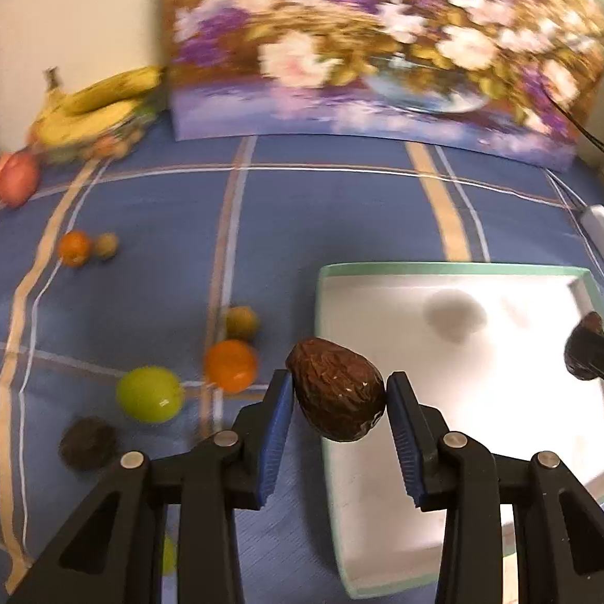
Quick check: the dark wrinkled fruit at pixel (340, 391) wider than 0.1 metres?
(1) No
(2) Yes

(1)

quick check: the painting at pixel (456, 37) or the dark wrinkled fruit at pixel (340, 391) closer to cam?
(1) the painting
(2) the dark wrinkled fruit

(2)

